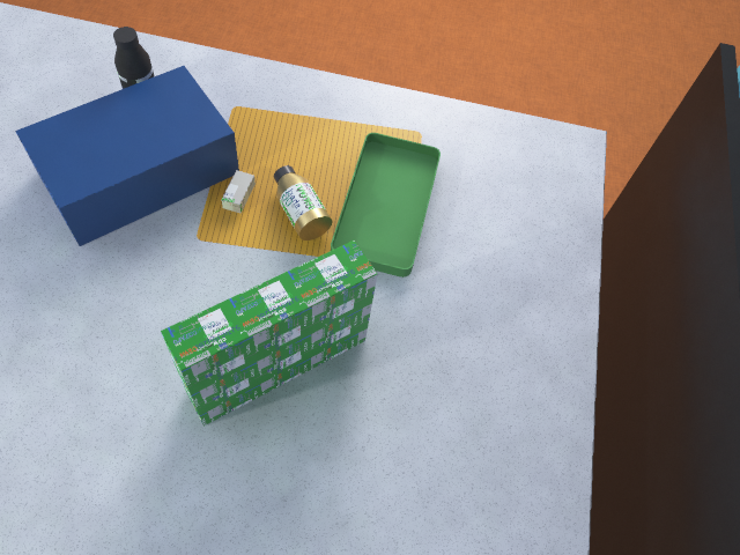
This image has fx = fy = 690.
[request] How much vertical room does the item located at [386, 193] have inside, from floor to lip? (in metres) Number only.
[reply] 0.019
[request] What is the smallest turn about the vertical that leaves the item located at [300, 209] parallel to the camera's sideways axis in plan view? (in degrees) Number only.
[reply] 62
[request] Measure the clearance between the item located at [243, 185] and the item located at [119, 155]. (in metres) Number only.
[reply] 0.008
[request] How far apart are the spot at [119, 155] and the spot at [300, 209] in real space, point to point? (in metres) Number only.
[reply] 0.238
